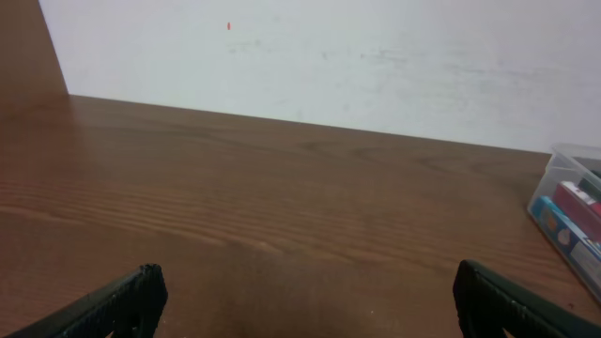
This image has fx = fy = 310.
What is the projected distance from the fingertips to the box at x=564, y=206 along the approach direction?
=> 24.1 cm.
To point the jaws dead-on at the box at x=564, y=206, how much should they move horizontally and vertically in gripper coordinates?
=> Right 32.0 cm, down 12.9 cm.
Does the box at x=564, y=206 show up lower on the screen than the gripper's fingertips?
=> No.
